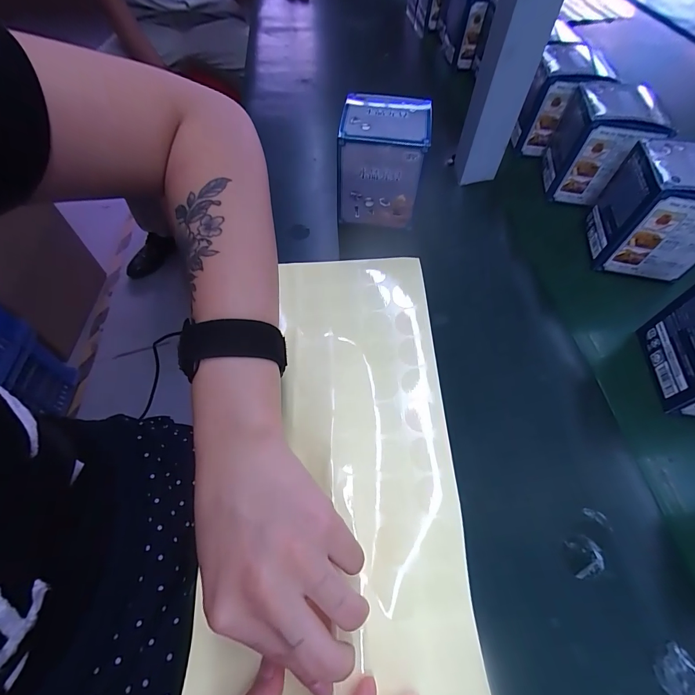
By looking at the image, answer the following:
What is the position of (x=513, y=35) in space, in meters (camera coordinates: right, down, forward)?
(0.145, -0.273, 0.319)

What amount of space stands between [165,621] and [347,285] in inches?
12.99

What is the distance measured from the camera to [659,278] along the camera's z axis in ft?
1.195

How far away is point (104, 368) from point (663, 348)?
1.317 metres

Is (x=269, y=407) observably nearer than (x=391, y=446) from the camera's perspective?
Yes

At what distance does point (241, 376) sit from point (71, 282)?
4.402ft

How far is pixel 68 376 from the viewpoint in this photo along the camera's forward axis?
3.578 feet

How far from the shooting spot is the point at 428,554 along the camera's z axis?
0.224 metres

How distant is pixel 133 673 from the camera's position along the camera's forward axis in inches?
11.42

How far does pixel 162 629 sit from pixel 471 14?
2.878 feet

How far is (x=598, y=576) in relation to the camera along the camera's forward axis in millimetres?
225

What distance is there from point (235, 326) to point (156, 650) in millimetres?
294

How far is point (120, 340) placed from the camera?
1202 millimetres

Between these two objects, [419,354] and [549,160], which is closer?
[419,354]

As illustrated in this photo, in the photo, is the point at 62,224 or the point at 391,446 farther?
the point at 62,224

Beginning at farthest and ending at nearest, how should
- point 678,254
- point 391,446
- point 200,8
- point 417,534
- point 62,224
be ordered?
point 200,8 → point 62,224 → point 678,254 → point 391,446 → point 417,534

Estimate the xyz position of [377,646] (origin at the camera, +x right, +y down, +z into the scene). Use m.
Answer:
(0.017, 0.165, 0.202)

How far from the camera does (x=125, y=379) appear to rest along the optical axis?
1147 mm

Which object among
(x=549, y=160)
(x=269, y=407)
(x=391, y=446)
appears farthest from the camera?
(x=549, y=160)

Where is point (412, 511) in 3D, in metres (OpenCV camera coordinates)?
(0.042, 0.106, 0.236)

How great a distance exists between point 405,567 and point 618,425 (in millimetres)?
282

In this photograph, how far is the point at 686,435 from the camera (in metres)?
0.327

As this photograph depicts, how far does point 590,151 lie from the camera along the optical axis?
14.89 inches
